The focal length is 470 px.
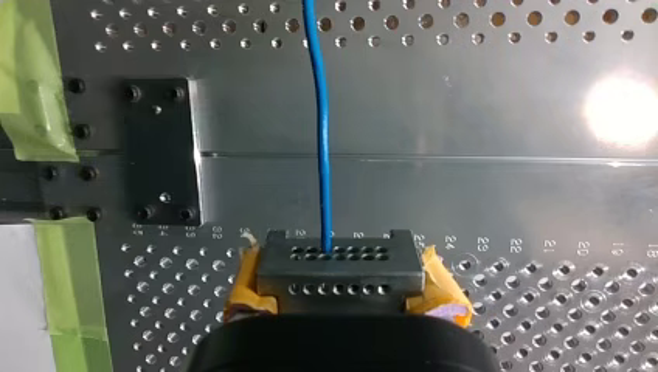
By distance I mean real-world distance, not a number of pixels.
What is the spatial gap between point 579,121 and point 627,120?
0.085 ft

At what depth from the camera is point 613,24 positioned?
259 millimetres

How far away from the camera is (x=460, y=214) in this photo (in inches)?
11.77

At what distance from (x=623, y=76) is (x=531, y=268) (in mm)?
125

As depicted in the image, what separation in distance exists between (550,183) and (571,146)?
0.025 m

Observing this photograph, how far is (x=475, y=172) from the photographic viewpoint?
0.291m

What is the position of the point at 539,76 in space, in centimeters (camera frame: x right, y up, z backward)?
(12.1, 7.1, -27.2)

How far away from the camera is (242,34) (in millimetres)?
292

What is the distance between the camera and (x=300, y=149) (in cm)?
30.4

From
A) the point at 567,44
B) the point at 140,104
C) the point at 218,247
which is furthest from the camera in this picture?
the point at 218,247

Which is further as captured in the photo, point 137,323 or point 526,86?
point 137,323

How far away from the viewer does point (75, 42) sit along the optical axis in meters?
0.310

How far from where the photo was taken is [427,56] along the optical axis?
0.914ft

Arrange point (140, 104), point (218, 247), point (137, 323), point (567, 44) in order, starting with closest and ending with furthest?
point (567, 44) → point (140, 104) → point (218, 247) → point (137, 323)

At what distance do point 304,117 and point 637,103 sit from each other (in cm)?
19.4

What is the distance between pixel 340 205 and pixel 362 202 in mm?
15

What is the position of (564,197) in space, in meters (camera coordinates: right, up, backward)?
(0.142, 0.001, -0.286)

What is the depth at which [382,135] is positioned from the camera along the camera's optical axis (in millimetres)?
294

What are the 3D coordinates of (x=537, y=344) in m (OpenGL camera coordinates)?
(0.137, -0.097, -0.312)

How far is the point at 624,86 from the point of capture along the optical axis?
0.873ft

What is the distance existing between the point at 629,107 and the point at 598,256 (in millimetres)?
91

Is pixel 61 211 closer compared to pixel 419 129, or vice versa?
pixel 419 129

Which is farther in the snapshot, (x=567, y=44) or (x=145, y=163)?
(x=145, y=163)
